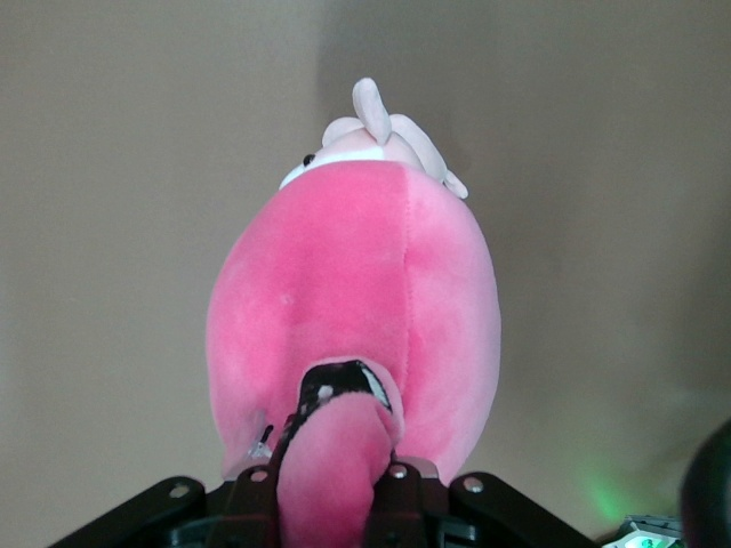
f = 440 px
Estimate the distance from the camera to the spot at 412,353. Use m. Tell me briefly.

0.181 m, roughly.

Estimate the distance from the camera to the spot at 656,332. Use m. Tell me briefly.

0.538 m, roughly.

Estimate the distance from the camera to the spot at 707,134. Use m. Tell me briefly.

0.448 m, roughly.

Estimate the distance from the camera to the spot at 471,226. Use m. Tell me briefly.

0.222 m, roughly.

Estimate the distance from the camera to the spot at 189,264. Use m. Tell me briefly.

0.478 m, roughly.

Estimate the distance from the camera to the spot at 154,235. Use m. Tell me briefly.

0.463 m, roughly.

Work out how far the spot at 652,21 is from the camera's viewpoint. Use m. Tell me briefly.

Somewhere near 0.404 m.

